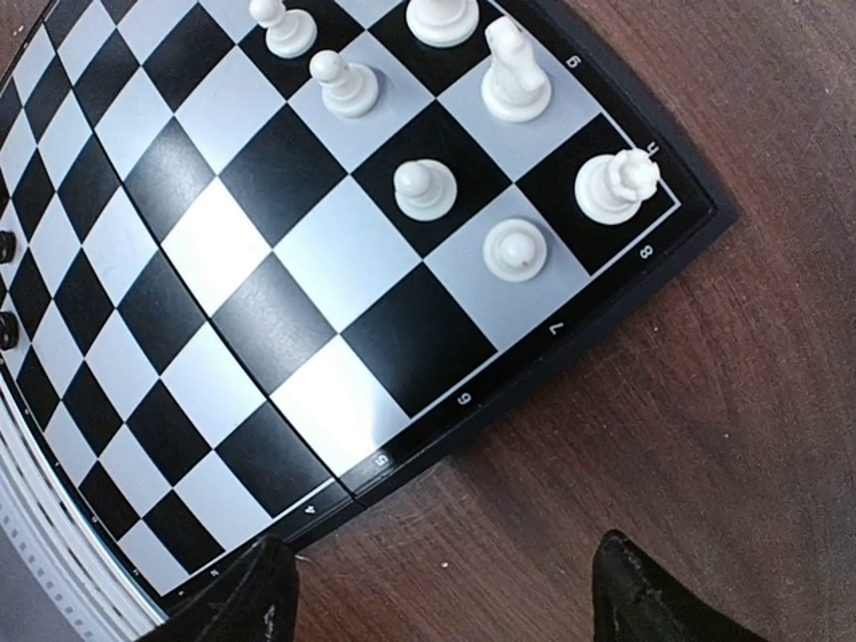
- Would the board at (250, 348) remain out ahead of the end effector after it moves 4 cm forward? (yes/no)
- Yes.
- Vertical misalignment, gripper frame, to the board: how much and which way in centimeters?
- 2.6 cm up.
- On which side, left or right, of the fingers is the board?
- Left.
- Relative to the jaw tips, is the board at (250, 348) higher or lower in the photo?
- Higher.
